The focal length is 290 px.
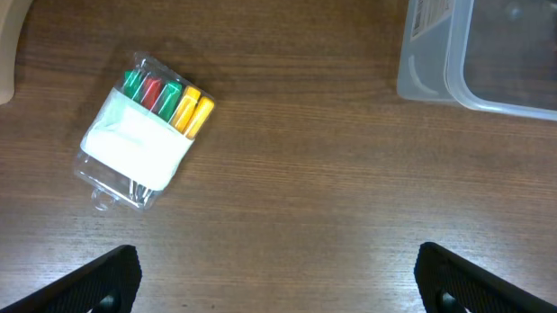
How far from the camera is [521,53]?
24.1 centimetres

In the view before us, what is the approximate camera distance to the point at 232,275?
0.264 metres

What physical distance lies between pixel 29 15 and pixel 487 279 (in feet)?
1.092

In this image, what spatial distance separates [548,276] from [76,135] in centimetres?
44.2

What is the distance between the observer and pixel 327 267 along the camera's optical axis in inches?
10.39

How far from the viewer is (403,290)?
0.878 feet

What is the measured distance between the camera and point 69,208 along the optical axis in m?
0.255

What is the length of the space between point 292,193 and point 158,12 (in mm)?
186

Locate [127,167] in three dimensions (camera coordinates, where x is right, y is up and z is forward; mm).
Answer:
(-115, -9, 222)

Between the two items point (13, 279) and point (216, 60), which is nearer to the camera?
point (216, 60)

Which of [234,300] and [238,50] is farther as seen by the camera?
[234,300]

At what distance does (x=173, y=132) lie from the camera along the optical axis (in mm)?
222

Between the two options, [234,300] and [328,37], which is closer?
[328,37]

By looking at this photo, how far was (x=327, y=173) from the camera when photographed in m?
0.253

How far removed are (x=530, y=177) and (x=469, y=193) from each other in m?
0.056

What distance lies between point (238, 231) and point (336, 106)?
0.138 m

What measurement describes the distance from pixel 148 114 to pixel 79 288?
169mm

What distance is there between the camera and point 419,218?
0.259 metres

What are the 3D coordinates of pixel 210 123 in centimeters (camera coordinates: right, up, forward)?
(-5.8, 2.8, 24.7)

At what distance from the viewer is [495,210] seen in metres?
0.259

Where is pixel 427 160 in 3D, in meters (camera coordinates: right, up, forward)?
(0.130, -0.004, 0.252)
